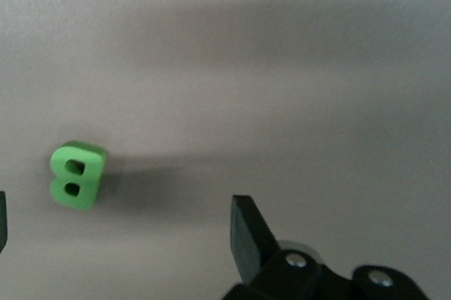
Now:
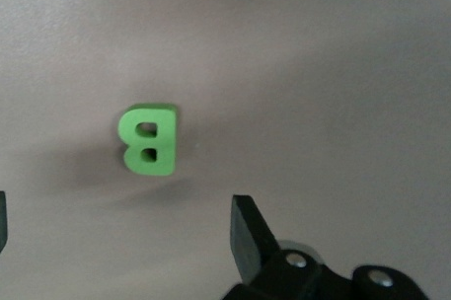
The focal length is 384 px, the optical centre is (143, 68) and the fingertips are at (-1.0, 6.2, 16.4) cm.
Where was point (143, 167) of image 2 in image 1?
[64, 198]
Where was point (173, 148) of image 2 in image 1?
[95, 188]
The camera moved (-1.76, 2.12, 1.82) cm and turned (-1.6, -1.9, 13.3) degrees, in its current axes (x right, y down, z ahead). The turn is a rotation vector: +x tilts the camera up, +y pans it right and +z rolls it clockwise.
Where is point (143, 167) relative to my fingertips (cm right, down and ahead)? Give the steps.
In image 1: (64, 198)
Lens distortion: small
Corrected for the turn = (64, 198) rotated by (1.6, 1.9, -13.3) degrees = (108, 199)
Disparity in x = 108 - 143 = -35 px
Pixels from centre = 108 - 143 = -35 px
Depth = (focal length * move right - pixels from centre * move ahead) / disparity = (384 * (-1.76) - (-35) * 1.82) / (-35) = (-675.84 - (-63.7)) / (-35) = -612.14 / (-35) = 17.5 cm
Right of the camera = (x - centre x) * depth / focal length = (143 - 143) * 17.5 / 384 = 0.0 cm
Down from the camera = (y - centre y) * depth / focal length = (167 - 68) * 17.5 / 384 = 4.5 cm
From the fingertips = (right, down, depth) - fingertips = (0.0, 4.5, 17.5) - (-1.0, 6.2, 16.4) = (1.0, -1.7, 1.1) cm
Between the fingers? maybe
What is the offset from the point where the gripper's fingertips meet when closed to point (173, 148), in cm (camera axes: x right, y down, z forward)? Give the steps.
In image 1: (95, 188)
Lens distortion: small
Corrected for the turn = (95, 188) rotated by (1.6, 1.9, -13.3) degrees = (135, 182)
Disparity in x = 135 - 173 = -38 px
Pixels from centre = 135 - 143 = -8 px
Depth = (focal length * move right - pixels from centre * move ahead) / disparity = (384 * (-1.76) - (-8) * 1.82) / (-38) = (-675.84 - (-14.56)) / (-38) = -661.28 / (-38) = 17.4 cm
Right of the camera = (x - centre x) * depth / focal length = (173 - 143) * 17.4 / 384 = 1.4 cm
Down from the camera = (y - centre y) * depth / focal length = (148 - 68) * 17.4 / 384 = 3.6 cm
From the fingertips = (right, down, depth) - fingertips = (1.4, 3.6, 17.4) - (-1.0, 6.2, 16.4) = (2.4, -2.6, 1.0) cm
Between the fingers? no
